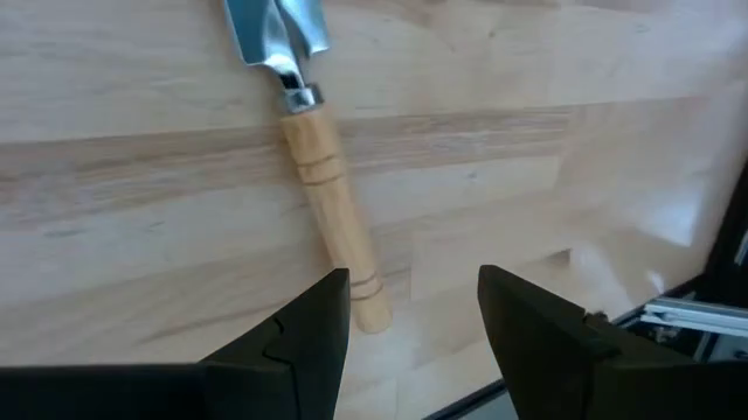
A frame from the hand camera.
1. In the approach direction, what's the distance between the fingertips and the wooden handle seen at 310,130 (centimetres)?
Looks like 2.7 centimeters.
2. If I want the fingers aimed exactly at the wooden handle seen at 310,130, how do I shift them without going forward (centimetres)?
3.2 centimeters left and 3.9 centimeters up, roughly.
